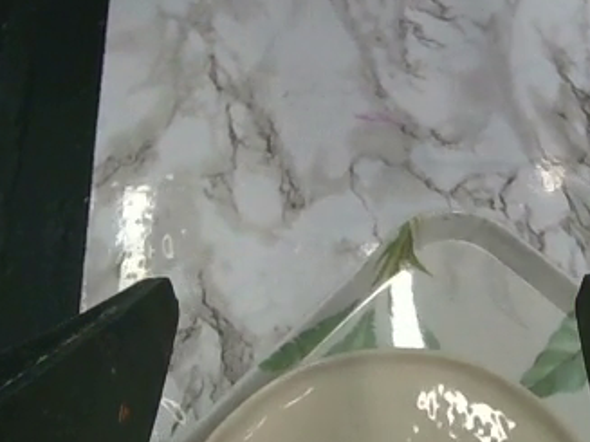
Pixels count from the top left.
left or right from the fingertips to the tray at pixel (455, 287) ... Right
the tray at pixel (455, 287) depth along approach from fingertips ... 13.2 cm
